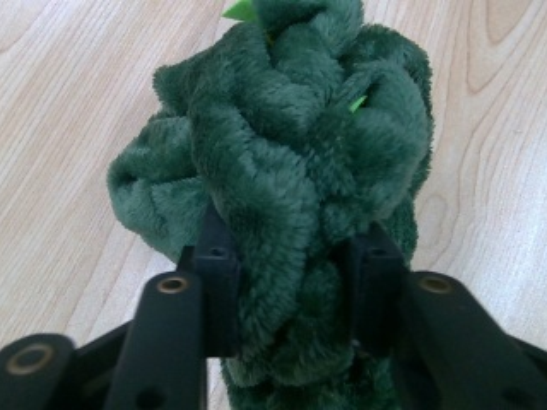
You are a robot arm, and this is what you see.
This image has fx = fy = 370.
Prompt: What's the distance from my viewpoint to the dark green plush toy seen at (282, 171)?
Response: about 8.0 cm

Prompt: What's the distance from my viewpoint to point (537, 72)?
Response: about 18.1 cm

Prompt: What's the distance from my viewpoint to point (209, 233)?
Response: about 8.4 cm

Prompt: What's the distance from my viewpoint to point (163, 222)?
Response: about 10.5 cm

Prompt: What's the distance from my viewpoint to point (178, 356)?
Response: about 5.4 cm

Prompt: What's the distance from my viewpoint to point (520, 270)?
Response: about 16.5 cm

